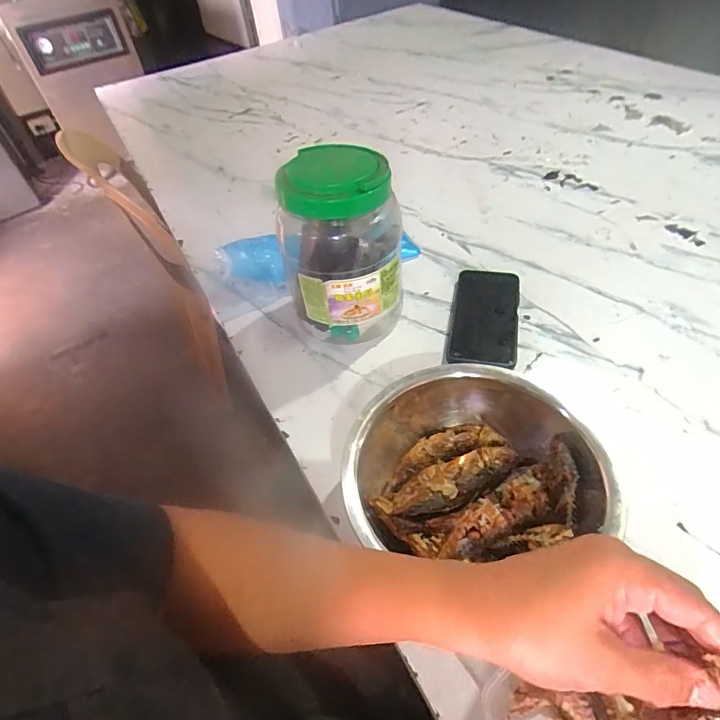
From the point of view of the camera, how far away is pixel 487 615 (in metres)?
0.218

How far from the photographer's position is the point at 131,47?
218.8 centimetres

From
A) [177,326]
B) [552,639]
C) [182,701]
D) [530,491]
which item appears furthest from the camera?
[177,326]

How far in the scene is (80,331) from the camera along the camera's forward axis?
1711mm

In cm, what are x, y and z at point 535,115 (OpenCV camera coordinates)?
(40.1, -55.9, 102.7)

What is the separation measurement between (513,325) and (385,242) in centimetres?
19.1

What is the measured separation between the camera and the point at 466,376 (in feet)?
1.411

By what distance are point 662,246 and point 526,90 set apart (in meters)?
0.729

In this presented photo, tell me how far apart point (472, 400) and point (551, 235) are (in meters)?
0.396

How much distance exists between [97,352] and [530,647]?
177.9cm

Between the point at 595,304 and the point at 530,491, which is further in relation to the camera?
the point at 595,304

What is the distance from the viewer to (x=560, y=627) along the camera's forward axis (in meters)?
0.207

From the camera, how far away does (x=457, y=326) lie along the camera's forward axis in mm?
573

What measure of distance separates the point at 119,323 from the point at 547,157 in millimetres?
1533

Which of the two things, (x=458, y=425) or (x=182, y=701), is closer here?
(x=182, y=701)

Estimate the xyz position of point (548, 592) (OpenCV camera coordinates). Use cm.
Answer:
(8.9, 11.0, 21.2)

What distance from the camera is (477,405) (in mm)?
443

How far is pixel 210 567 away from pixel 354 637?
95 mm

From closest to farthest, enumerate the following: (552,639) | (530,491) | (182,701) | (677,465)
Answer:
(182,701) → (552,639) → (530,491) → (677,465)

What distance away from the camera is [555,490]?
1.254 feet

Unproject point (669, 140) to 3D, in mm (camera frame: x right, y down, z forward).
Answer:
(607, -429, 880)

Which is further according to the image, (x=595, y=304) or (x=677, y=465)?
(x=595, y=304)

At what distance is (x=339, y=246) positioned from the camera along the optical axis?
18.54 inches
